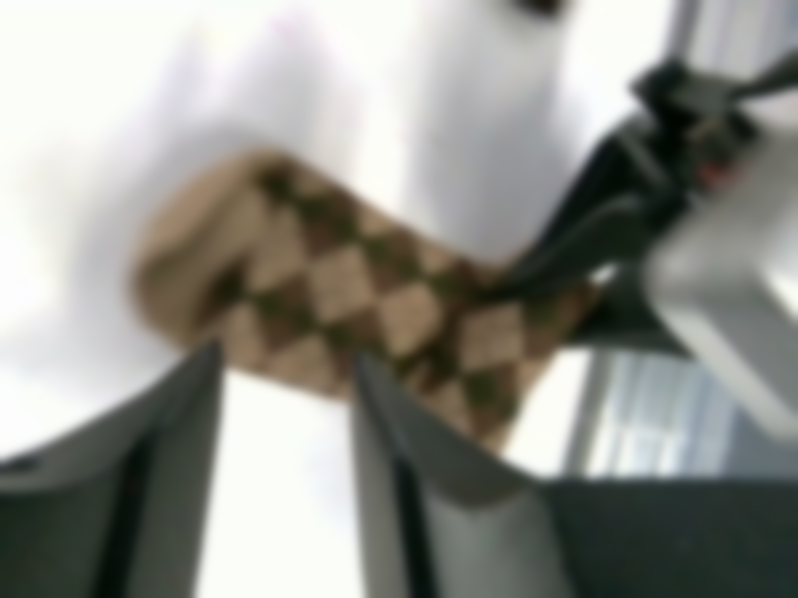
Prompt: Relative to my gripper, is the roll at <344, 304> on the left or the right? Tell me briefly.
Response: Easy: right.

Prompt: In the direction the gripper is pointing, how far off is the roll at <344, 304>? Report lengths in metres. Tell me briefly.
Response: 0.064 meters forward.

